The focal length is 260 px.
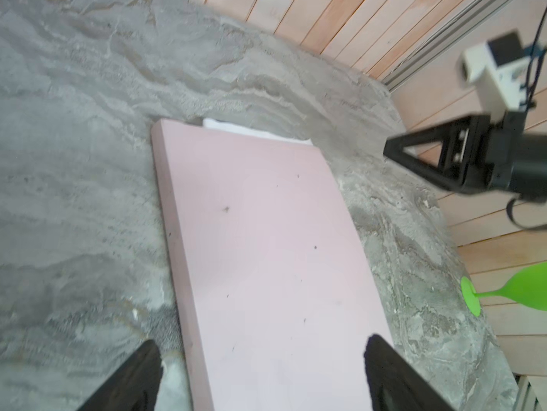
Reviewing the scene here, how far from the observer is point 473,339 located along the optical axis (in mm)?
509

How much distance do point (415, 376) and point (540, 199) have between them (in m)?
0.279

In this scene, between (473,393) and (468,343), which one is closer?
(473,393)

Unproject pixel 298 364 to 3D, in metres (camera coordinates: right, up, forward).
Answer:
(0.022, -0.133, 0.235)

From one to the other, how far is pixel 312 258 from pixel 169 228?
0.153 m

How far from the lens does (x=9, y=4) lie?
0.209 metres

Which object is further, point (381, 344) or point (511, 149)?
point (511, 149)

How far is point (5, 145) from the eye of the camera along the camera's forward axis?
0.579ft

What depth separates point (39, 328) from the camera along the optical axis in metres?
0.157

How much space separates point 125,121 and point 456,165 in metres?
0.320

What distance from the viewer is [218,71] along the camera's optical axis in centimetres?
33.4

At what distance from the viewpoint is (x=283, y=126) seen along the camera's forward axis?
1.243 ft

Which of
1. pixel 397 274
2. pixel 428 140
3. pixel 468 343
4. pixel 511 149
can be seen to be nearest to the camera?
pixel 511 149

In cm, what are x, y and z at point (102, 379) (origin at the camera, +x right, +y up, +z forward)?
(-11.3, -10.7, 16.8)

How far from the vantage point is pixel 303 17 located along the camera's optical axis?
0.480 metres

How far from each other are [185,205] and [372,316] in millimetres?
251

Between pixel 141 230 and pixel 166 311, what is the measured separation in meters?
0.065

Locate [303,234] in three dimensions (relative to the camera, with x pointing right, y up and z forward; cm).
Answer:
(3.2, -3.1, 29.5)

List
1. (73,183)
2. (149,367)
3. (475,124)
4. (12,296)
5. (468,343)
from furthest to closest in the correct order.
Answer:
(468,343)
(475,124)
(73,183)
(12,296)
(149,367)

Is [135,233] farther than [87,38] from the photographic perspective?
No

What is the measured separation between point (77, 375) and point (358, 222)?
0.366 m

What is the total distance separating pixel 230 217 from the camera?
0.798 feet

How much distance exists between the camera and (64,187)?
0.190 m
